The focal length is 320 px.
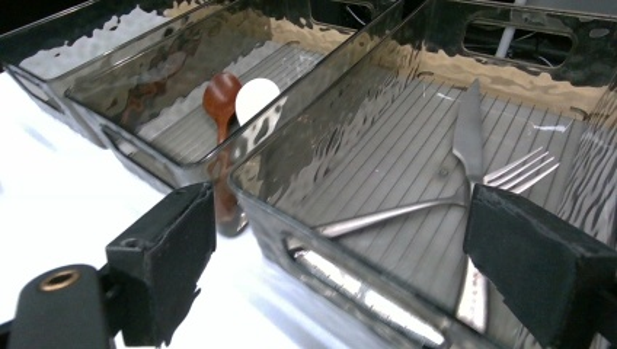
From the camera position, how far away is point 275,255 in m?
0.189

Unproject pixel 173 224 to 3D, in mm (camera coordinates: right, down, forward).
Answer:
(-30, 11, 70)

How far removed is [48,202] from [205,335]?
0.642 feet

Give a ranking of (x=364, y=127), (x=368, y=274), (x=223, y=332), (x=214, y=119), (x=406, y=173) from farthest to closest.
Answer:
(x=214, y=119) > (x=364, y=127) > (x=406, y=173) > (x=223, y=332) > (x=368, y=274)

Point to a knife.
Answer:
[470,138]

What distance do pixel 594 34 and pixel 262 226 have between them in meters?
0.277

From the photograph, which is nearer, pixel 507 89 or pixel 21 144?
pixel 507 89

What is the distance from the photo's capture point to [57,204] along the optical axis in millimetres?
265

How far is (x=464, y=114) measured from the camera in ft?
0.919

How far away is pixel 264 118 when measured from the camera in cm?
19.4

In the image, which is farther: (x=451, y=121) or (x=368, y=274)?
(x=451, y=121)

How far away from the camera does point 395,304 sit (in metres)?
0.125

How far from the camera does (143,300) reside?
2.42 inches

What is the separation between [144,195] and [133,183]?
0.068 feet

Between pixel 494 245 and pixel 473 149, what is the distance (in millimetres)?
192

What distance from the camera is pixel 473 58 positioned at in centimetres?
29.4

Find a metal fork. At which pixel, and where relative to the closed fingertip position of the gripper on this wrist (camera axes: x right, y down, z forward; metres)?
(416, 207), offset (0.066, 0.016, 0.106)

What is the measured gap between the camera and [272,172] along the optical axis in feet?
0.610

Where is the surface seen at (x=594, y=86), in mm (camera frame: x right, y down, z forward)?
(228, -70, 250)
